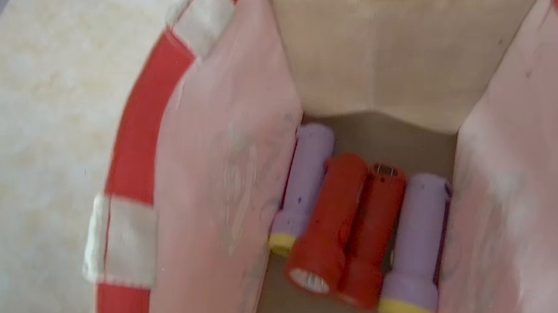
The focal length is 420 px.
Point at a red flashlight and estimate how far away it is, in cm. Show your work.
Position in the image: (316, 260)
Opposite edges: (305, 290), (358, 157)
Span in the image = sqrt((358 - 305)**2 + (290 - 157)**2) = 143 px
Physical span ~ 12.2 cm
Distance = focal length * physical span / span in the image = 420 * 12.2 / 143 = 35.8 cm
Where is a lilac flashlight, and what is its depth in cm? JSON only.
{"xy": [407, 291], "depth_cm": 33.9}
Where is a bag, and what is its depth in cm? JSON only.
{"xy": [465, 58], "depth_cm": 28.0}
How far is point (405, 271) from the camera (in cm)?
34.8
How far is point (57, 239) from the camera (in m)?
0.462
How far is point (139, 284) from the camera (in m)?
0.205
